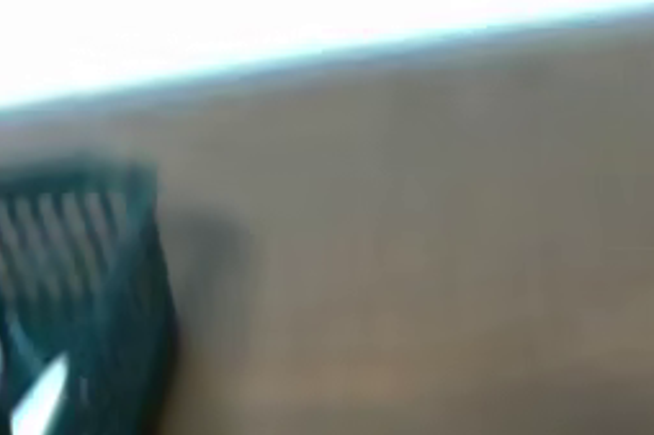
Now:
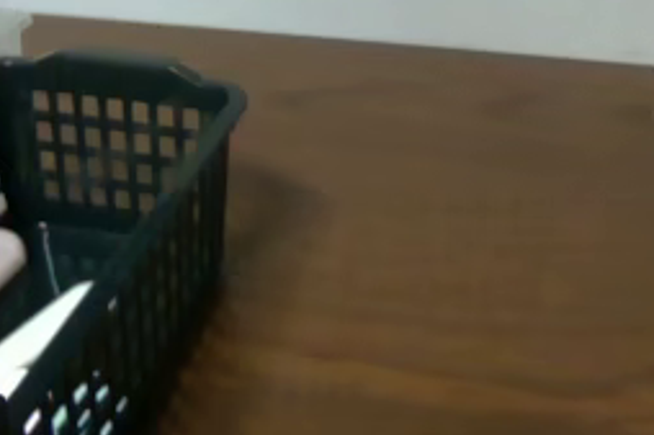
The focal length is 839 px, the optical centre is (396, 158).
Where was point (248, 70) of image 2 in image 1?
[165, 119]
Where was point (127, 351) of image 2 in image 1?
[111, 407]
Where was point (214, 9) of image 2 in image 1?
[120, 67]
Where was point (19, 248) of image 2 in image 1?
out of view
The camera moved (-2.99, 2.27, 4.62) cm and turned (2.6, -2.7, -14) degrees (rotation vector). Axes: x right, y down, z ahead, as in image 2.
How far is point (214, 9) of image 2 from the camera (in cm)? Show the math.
Same point in image 1: (120, 67)
Lens distortion: small
Corrected for the turn = (120, 67) rotated by (-2.6, 2.7, 14) degrees = (189, 48)
Disparity in y = 48 − 9 = 39 px
Pixels from centre = 48 − 158 = -110 px
Depth = (focal length × move down − pixels from centre × move ahead) ÷ disparity = (839 × 2.27 − (-110) × 4.62) ÷ 39 = (1904.53 − (-508.2)) ÷ 39 = 2412.73 ÷ 39 = 61.9 cm
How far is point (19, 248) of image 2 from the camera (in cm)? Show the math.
Same point in image 1: out of view, so can't triangulate
Depth ≈ 37.4 cm
